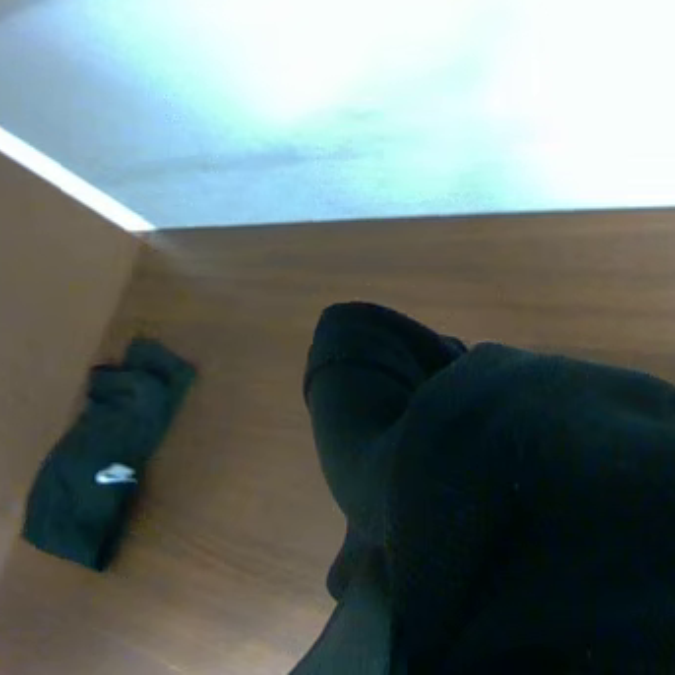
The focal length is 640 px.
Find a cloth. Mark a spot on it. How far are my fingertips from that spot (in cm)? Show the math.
Where the fingertips would meet: at (431, 554), depth ~ 9.5 cm
Cloth: at (81, 490), depth ~ 76.0 cm
Forward = object depth - fingertip depth = 76.0 - 9.5 = 66.5 cm
Right of the fingertips ~ -42.1 cm
Down from the fingertips ~ 17.1 cm
Distance = sqrt(forward**2 + right**2 + down**2) = sqrt(66.5**2 + (-42.1)**2 + 17.1**2) = 80.5 cm
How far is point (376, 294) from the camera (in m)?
0.723
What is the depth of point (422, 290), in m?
0.694
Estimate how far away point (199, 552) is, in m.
0.685
